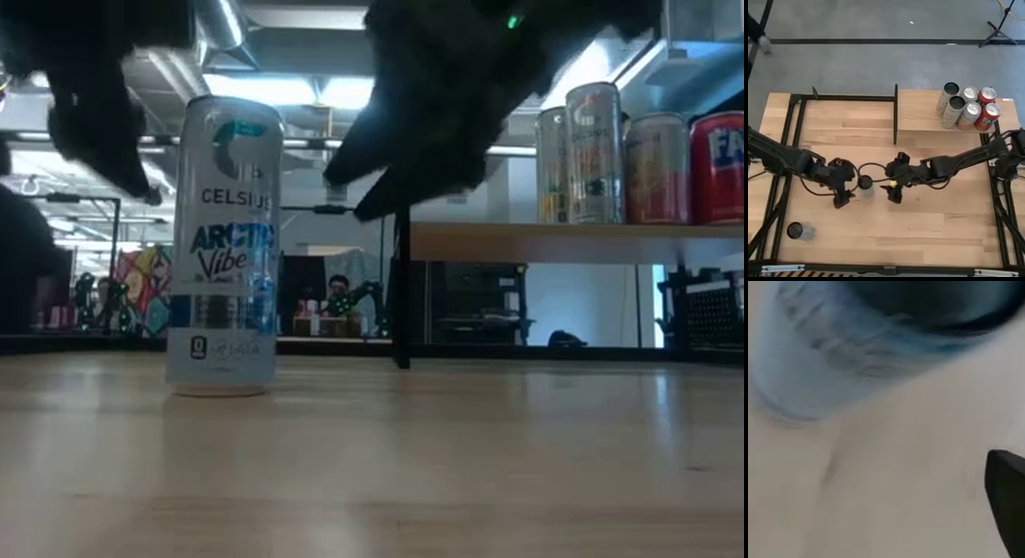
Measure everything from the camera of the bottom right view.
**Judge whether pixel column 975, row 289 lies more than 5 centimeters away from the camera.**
Yep

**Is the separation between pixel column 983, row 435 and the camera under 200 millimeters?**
Nope

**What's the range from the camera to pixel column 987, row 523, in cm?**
Approximately 25.7 centimeters.

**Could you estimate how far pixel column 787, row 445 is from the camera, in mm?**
215 millimeters from the camera.

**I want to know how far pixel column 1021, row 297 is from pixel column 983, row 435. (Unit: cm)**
They're about 17.3 centimeters apart.

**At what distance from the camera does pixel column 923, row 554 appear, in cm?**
23.9 centimeters from the camera.

